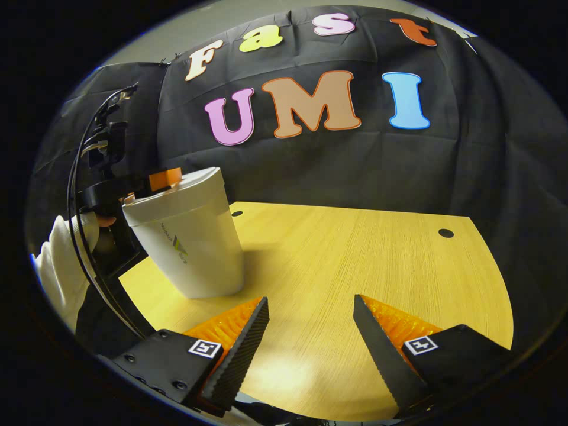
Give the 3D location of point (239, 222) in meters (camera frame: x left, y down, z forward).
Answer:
(0.171, 0.036, 0.742)

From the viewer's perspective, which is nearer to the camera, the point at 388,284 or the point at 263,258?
the point at 388,284

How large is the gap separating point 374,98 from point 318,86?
0.209 meters

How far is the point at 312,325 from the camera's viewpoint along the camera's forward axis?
0.916ft

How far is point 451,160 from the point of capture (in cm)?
49.2

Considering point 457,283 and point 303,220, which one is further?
point 303,220

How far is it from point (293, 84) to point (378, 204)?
0.644 m

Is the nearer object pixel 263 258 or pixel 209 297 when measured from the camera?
pixel 209 297

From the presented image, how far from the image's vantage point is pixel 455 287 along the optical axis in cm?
25.9

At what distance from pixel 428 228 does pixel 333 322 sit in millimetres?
468

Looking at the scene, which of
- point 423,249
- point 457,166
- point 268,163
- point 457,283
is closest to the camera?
point 457,283

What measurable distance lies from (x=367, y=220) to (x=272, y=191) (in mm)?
441

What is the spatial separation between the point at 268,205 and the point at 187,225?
587 millimetres

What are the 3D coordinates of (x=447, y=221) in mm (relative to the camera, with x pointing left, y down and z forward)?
(-571, 16, 508)

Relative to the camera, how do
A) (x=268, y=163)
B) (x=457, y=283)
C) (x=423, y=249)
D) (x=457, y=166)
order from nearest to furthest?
(x=457, y=283), (x=423, y=249), (x=457, y=166), (x=268, y=163)

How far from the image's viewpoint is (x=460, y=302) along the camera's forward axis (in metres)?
0.221

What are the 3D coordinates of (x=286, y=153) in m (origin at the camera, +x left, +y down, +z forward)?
(-0.007, -0.275, 0.760)

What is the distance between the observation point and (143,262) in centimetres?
55.9

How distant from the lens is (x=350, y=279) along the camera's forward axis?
37.3 centimetres

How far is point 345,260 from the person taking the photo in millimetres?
438

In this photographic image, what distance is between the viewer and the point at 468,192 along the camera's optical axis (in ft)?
1.638

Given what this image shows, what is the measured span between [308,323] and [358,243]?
0.971 feet

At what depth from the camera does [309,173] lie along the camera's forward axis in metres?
0.761
